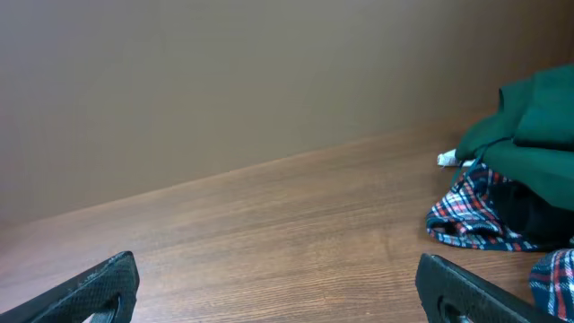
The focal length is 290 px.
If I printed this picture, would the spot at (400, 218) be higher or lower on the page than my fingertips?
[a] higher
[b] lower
a
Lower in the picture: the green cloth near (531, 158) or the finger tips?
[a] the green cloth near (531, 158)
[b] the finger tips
b
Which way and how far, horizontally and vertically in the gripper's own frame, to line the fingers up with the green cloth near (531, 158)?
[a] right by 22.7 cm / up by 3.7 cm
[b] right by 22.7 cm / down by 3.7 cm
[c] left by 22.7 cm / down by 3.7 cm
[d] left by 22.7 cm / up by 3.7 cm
b
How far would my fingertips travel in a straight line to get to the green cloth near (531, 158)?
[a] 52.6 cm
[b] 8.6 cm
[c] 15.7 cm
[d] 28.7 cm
d
